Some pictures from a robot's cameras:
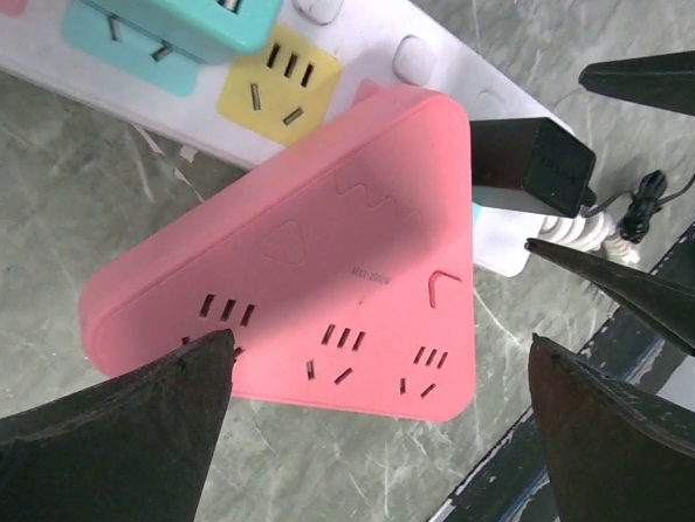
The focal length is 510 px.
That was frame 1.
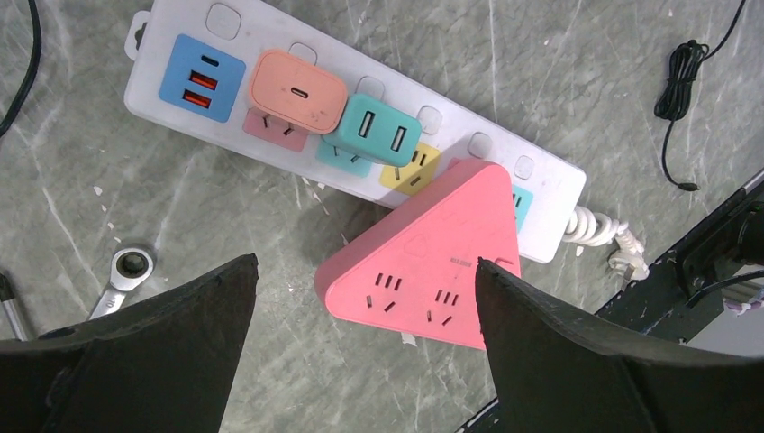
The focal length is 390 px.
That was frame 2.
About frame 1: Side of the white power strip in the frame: left.
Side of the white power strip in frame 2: left.
